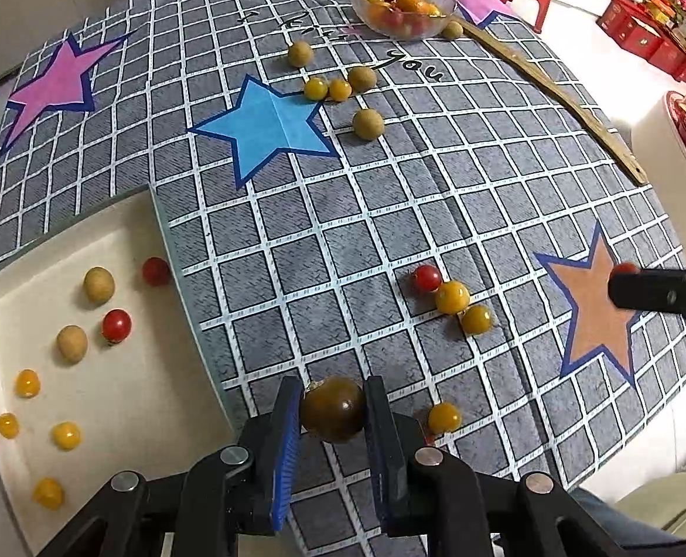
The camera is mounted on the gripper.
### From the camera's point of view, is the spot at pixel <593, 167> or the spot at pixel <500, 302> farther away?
The spot at pixel <593, 167>.

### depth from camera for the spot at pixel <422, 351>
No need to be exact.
24 cm.

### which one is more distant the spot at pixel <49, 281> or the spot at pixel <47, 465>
The spot at pixel <49, 281>.

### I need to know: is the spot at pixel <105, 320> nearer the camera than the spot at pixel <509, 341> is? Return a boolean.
True

